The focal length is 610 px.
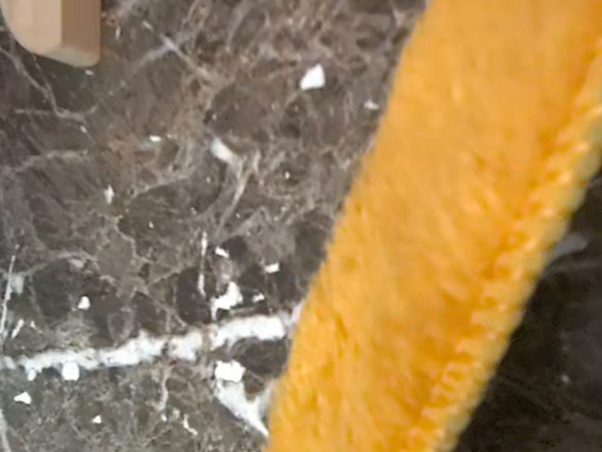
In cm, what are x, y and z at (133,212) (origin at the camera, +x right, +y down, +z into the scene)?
(-4.4, -0.2, 17.1)

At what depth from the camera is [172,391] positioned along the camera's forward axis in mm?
161

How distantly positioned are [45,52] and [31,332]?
79 mm

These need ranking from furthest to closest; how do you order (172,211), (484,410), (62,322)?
(62,322)
(172,211)
(484,410)

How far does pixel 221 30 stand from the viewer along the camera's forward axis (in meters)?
0.15

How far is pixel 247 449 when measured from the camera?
145 mm

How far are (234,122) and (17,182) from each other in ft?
0.30

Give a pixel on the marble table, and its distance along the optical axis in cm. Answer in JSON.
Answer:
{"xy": [56, 237], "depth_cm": 19.2}

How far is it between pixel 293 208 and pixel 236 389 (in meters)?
0.04

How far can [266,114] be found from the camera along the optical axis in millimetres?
146

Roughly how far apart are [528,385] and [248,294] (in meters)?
0.07

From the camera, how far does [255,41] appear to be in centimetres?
14.8

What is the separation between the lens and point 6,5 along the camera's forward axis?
0.19m

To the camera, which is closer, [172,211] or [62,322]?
[172,211]

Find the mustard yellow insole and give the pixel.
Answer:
[435,333]

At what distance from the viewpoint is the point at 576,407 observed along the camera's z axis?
100 millimetres

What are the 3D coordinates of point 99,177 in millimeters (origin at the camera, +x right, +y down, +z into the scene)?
(-55, -11, 180)

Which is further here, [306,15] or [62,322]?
[62,322]

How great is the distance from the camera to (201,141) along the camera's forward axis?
0.517 ft
